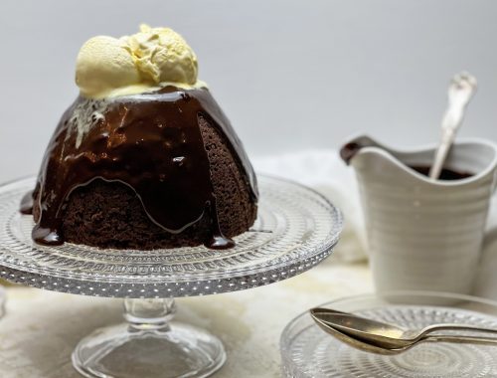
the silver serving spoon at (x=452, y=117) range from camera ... 98.6 centimeters.
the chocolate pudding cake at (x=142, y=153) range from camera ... 78.6 centimeters.
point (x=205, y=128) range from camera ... 81.4 centimeters.
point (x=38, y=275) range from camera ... 74.5 centimeters.
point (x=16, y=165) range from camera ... 105.3 centimeters.
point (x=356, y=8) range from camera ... 111.9 centimeters.
